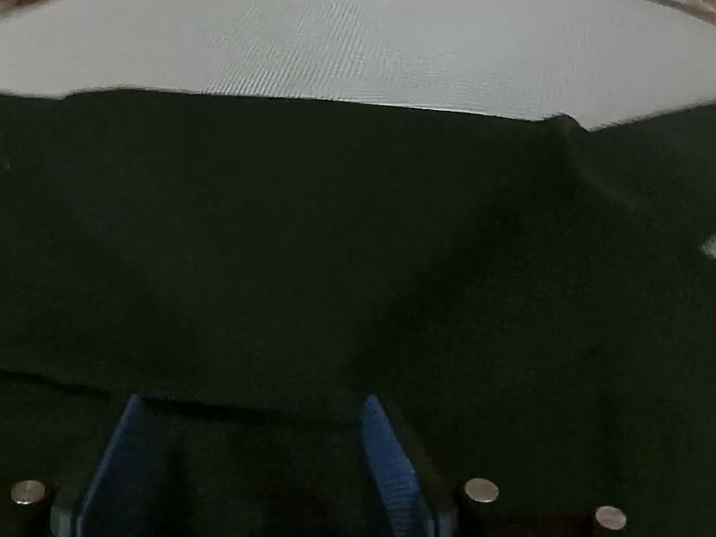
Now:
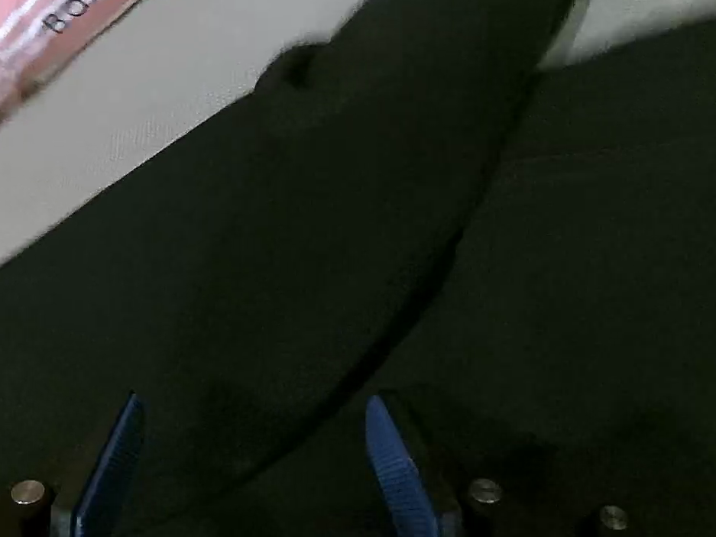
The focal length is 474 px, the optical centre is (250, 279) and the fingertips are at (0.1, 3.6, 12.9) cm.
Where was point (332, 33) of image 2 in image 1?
[590, 126]
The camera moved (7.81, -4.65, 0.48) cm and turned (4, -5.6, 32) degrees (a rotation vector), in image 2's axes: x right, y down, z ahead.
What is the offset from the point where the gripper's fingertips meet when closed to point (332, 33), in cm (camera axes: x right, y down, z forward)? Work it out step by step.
Same point in image 1: (590, 126)
Lens distortion: too large to triangulate
Estimated depth ~ 17.9 cm
Right of the camera ~ 3.4 cm
Down from the camera ~ -10.4 cm
From the fingertips = (right, down, depth) - fingertips = (3.4, -10.4, 17.9) - (0.1, 3.6, 12.9) = (3.3, -14.0, 5.0) cm
Is that point where the fingertips would close? no
